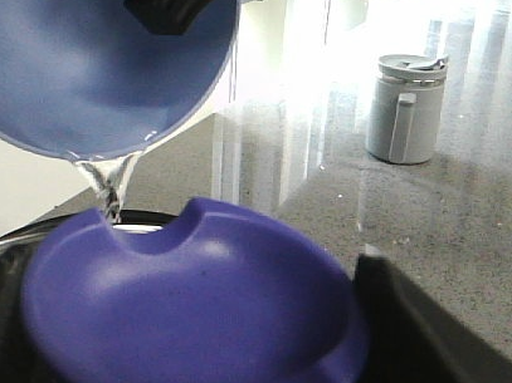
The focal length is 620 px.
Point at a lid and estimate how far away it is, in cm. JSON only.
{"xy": [186, 332], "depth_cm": 11.2}
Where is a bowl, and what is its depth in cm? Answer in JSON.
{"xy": [48, 5], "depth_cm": 30.6}
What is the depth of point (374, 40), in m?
1.418
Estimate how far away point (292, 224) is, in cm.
65.2
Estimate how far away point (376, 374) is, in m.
0.098
